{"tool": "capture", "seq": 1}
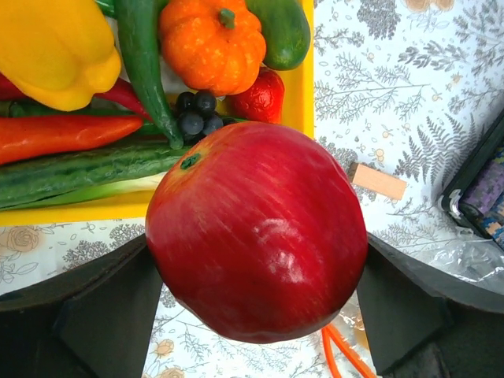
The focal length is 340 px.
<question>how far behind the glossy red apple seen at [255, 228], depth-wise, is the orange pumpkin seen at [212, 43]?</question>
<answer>It's 0.136 m farther away.</answer>
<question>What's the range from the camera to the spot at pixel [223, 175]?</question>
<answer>The depth is 0.104 m.</answer>
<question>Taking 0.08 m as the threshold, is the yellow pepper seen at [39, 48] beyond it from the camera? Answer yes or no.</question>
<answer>yes</answer>
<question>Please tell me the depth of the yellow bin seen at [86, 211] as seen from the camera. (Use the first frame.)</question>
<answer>About 0.290 m.</answer>
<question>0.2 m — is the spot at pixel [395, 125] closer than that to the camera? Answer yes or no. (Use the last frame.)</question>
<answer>no</answer>
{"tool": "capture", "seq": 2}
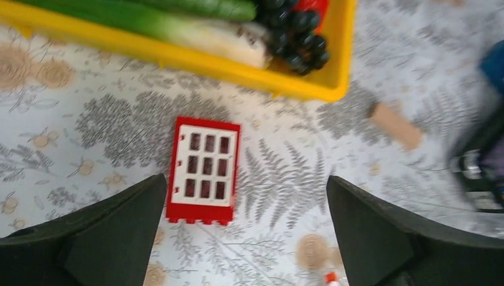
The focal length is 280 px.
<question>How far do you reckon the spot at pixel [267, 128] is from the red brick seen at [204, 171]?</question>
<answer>roughly 0.097 m</answer>
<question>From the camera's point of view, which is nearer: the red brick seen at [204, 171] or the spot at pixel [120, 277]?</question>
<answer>Closer: the spot at pixel [120, 277]</answer>
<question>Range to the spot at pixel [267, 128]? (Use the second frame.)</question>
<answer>Approximately 0.327 m.</answer>
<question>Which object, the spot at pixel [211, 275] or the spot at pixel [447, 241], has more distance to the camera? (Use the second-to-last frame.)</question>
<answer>The spot at pixel [447, 241], I'd say.</answer>
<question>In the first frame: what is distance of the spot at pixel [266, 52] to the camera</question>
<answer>Roughly 0.279 m.</answer>
